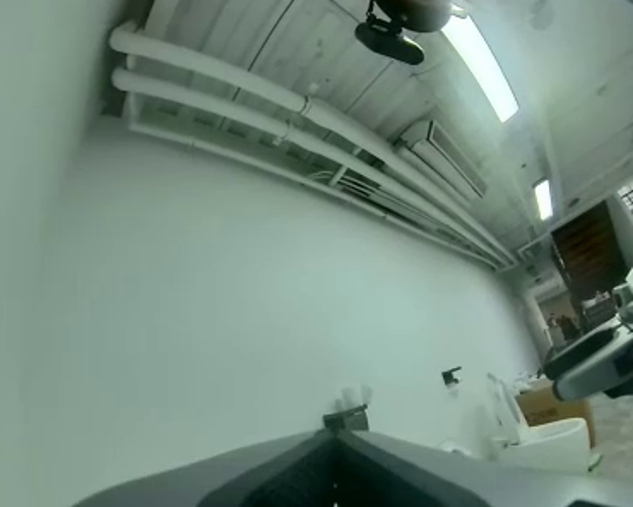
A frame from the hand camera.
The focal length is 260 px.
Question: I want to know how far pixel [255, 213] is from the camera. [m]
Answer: 1.476m

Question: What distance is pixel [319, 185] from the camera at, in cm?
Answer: 197.0cm

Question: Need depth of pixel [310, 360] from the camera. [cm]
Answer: 110.1cm

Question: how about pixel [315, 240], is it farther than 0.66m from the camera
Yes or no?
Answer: yes

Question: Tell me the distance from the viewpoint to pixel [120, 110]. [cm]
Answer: 131.9cm

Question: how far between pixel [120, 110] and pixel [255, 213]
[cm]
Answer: 109.5cm

